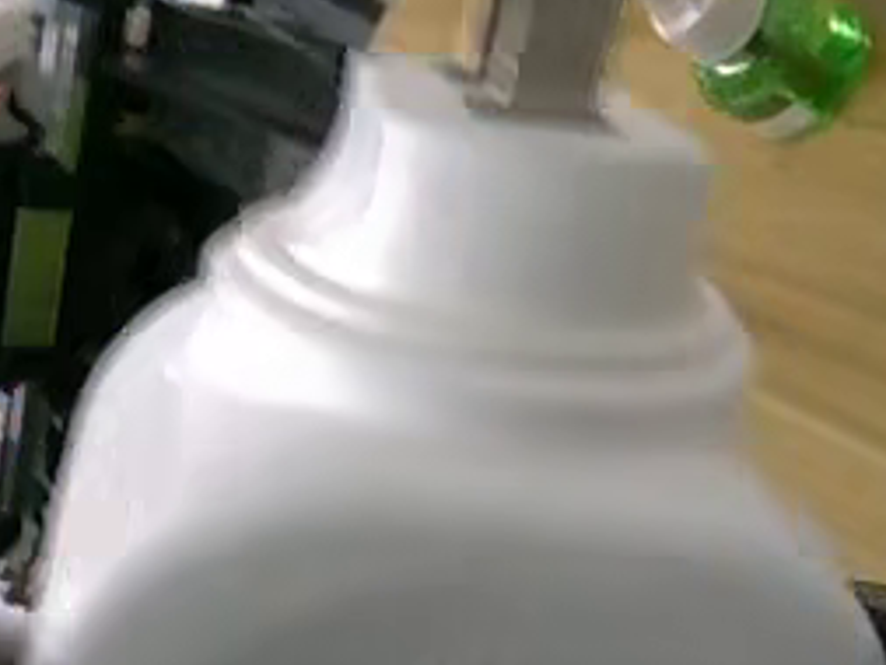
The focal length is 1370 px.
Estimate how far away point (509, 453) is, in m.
0.073
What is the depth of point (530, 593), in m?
0.073
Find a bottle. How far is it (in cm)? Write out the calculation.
Position in the image: (779, 47)
Edge pixels: (655, 26), (864, 71)
Apparent size = sqrt((864 - 655)**2 + (71 - 26)**2) = 214 px
Physical size ~ 6.2 cm
Distance from the camera = focal length * physical size / apparent size = 1370 * 6.2 / 214 = 39.7 cm
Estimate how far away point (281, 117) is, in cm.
15.1
